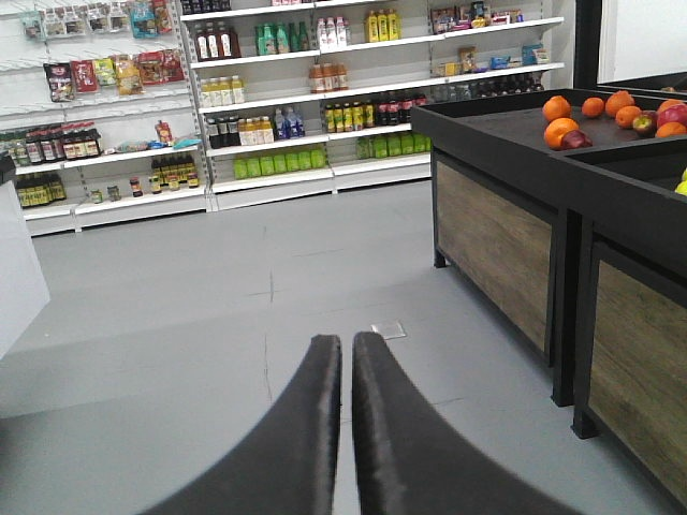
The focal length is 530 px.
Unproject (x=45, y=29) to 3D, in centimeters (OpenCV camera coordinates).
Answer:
(-205.5, -147.6, 373.9)

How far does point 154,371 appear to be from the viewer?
1965 mm

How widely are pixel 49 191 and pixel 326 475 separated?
14.646ft

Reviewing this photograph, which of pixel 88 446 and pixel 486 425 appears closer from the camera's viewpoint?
pixel 486 425

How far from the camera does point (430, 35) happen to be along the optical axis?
3894 millimetres

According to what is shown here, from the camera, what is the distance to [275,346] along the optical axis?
203.7 centimetres

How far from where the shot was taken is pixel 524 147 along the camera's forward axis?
4.450 ft

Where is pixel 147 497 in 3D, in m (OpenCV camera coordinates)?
(-0.500, 0.665, 1.391)

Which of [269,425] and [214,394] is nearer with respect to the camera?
[269,425]

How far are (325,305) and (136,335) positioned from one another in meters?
0.799

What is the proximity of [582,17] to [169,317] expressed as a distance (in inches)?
86.17

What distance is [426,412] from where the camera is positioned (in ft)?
0.279

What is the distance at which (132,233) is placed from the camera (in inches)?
143.68

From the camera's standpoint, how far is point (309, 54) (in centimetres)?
376.2

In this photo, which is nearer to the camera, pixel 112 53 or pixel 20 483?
pixel 20 483

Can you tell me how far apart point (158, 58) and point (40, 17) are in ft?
2.636

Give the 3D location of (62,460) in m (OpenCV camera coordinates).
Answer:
(-0.809, 0.641, 1.564)

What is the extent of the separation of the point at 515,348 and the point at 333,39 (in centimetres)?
277.4

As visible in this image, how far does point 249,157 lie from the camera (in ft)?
13.355

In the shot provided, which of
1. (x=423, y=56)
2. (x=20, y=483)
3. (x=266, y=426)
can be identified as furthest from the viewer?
(x=423, y=56)

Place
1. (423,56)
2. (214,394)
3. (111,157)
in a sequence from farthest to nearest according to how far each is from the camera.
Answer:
(423,56) > (111,157) > (214,394)

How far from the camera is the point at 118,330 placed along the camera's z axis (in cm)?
230.2

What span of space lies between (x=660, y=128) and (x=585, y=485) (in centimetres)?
96.3
